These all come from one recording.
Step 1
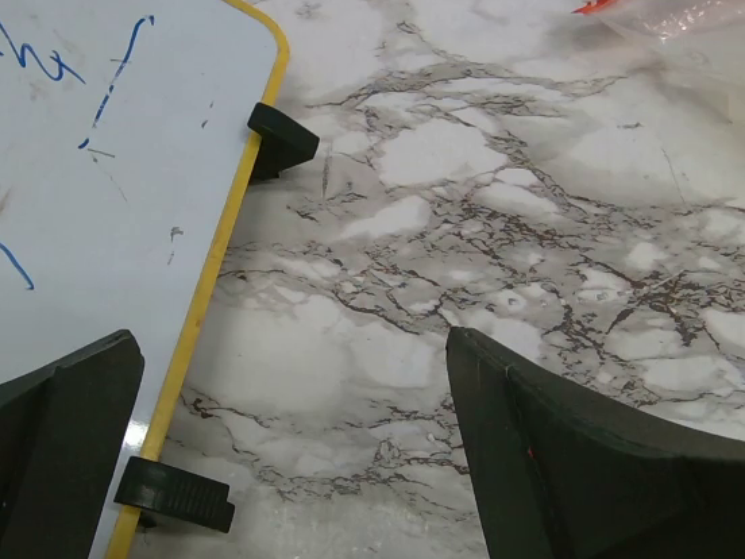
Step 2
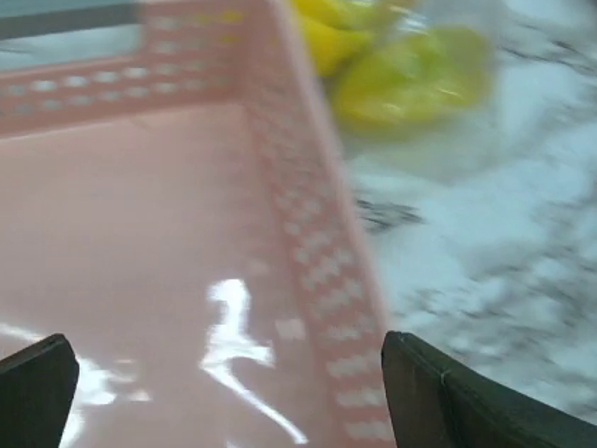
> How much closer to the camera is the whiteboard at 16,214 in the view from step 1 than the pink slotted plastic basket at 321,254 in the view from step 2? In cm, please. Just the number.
8.9
